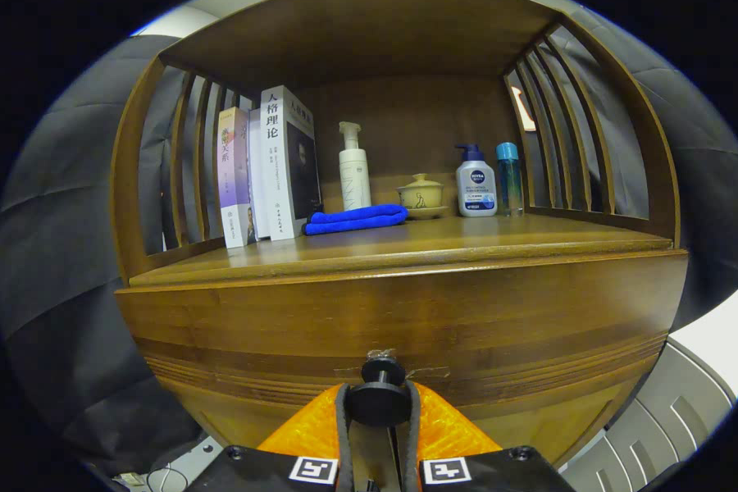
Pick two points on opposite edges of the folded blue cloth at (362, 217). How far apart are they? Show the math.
True size ≈ 13.3 cm
Edge pixels: (305, 225), (408, 212)
Size in pixels = √((408 - 305)² + (225 - 212)²) = 104 px
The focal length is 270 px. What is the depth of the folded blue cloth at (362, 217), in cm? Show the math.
Distance from the camera = focal length × true size / size in pixels = 270 × 13.3 / 104 = 34.5 cm
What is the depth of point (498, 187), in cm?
39.3
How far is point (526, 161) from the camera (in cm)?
40.5
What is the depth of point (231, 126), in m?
0.259
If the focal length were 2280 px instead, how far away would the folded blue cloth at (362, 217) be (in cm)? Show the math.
Distance from the camera = focal length × true size / size in pixels = 2280 × 13.3 / 104 = 291.6 cm
